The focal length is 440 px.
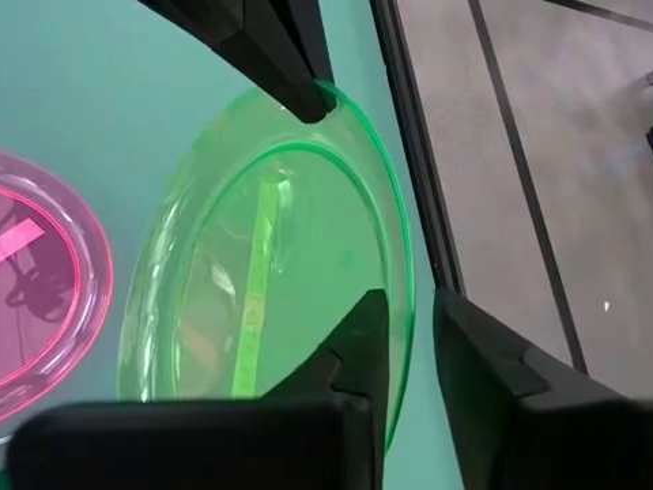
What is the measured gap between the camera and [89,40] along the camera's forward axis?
0.329 meters

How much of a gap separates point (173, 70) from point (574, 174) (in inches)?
80.60

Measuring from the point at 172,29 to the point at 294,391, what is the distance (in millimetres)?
371

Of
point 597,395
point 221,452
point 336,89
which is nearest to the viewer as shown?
point 221,452

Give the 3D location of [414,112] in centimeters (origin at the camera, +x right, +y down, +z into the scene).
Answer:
(8.7, -13.0, 42.6)

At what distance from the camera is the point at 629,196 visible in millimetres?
2087

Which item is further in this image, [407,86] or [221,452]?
[407,86]

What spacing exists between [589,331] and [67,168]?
1.918 m

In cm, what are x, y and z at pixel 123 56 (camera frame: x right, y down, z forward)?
(-14.8, -13.8, 33.5)

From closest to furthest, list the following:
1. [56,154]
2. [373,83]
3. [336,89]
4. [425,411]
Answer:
[336,89], [56,154], [425,411], [373,83]

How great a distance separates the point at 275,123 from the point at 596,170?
2.300 m

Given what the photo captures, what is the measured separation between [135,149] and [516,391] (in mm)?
317

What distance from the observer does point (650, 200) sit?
85.09 inches

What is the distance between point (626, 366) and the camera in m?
1.743

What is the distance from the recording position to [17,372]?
25.8cm

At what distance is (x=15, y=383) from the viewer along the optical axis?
25.6 centimetres

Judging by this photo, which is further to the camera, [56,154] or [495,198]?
[495,198]

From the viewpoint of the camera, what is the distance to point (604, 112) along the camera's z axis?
7.202 feet

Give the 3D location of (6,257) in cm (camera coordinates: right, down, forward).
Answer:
(-18.6, 0.8, 27.2)

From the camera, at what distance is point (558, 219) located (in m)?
1.808

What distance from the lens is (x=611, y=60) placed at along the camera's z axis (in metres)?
2.377

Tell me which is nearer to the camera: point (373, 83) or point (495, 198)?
point (373, 83)

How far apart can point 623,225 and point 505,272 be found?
2.915 feet
